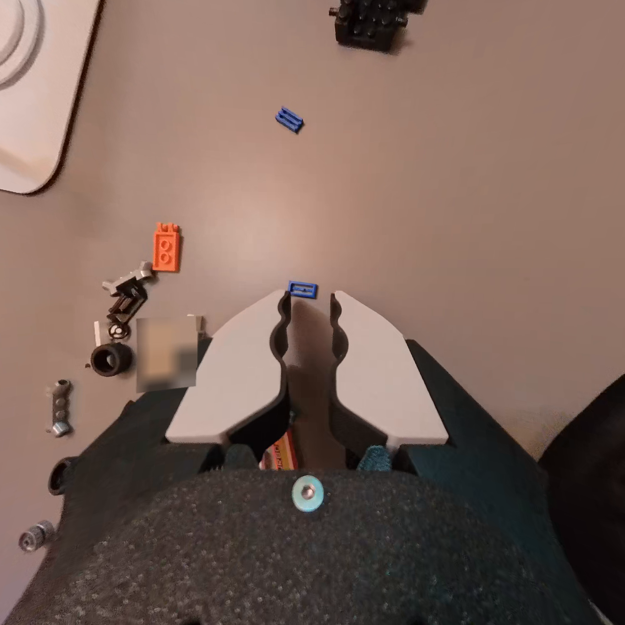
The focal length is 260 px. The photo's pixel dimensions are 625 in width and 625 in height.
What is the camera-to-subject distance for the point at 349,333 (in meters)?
0.10

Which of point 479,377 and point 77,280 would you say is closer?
point 479,377

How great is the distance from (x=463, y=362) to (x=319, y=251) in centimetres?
9.7

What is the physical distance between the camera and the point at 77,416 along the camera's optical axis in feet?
0.58

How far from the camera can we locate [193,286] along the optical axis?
166mm

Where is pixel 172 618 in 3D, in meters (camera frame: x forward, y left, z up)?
(0.036, 0.019, -0.042)

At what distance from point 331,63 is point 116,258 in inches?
7.22

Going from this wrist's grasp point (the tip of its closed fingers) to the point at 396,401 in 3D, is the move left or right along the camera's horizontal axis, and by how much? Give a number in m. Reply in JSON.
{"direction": "right", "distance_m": 0.024}

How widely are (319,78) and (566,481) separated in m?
0.24

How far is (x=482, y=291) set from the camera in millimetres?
134

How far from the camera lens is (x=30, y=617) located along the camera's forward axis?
0.04m

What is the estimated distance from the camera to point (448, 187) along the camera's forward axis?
140 millimetres

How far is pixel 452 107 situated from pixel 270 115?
0.339ft

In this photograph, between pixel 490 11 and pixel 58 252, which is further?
pixel 58 252

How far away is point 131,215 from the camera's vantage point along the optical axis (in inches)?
6.96

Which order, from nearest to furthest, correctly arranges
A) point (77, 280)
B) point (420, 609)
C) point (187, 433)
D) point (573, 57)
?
point (420, 609) → point (187, 433) → point (573, 57) → point (77, 280)

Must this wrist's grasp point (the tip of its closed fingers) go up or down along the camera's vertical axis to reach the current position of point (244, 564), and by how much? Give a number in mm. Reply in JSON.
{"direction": "down", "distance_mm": 48}

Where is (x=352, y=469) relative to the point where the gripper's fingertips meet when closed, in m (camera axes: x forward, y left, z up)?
(-0.002, -0.023, -0.094)

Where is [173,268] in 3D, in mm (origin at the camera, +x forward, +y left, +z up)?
(165, 87, 28)

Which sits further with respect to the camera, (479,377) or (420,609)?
(479,377)

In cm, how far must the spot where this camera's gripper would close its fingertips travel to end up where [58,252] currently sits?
18.8

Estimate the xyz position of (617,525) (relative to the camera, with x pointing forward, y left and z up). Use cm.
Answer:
(10.4, -12.1, -8.5)

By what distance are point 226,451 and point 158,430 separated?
1.7cm

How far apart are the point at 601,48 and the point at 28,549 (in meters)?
0.43

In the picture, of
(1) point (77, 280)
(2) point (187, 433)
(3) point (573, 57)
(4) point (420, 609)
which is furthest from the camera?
(1) point (77, 280)

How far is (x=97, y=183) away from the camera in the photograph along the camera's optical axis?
0.18 meters

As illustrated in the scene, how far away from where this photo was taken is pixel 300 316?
152 mm
